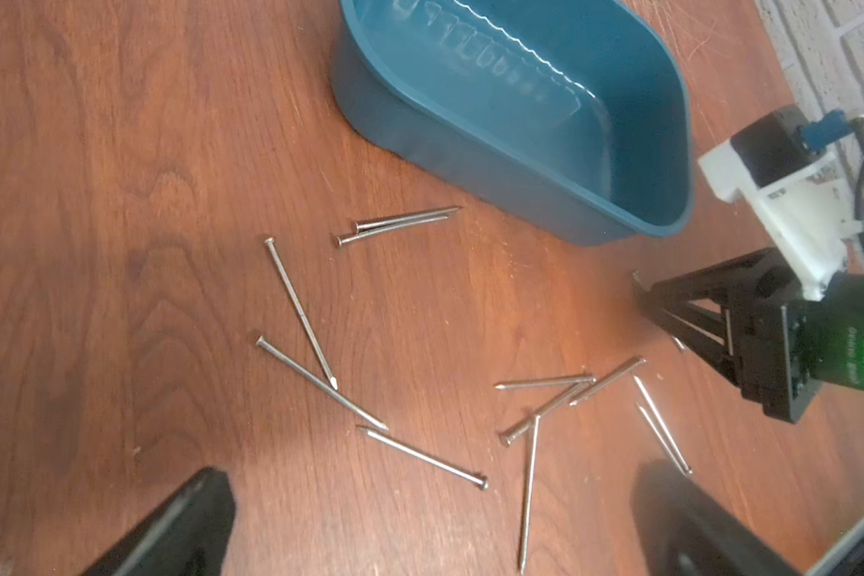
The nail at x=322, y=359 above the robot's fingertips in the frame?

yes

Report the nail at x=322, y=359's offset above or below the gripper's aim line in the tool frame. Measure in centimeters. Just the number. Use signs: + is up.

-5.7

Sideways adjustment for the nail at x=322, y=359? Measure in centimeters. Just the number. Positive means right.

-5.6

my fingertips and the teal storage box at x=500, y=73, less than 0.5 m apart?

yes

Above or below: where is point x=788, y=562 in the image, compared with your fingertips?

below

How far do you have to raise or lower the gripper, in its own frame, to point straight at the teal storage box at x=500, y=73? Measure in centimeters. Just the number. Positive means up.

4.2

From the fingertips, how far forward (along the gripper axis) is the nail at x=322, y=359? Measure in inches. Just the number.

3.7

